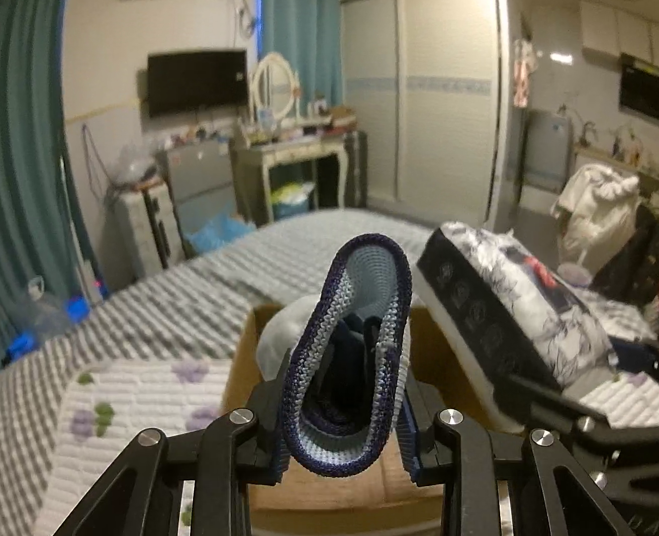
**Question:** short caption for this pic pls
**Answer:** Gripper jaws holding a grey knitted item with dark trim

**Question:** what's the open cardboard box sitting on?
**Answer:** The cardboard box is on the bed.

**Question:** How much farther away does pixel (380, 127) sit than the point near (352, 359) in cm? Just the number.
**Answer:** 234

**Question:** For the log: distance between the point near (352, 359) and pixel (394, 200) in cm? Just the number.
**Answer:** 268

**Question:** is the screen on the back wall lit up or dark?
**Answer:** Dark, looks off

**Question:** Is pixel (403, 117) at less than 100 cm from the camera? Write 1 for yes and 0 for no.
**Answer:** 0

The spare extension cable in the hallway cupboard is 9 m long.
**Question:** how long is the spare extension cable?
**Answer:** The spare extension cable is 9 m long.

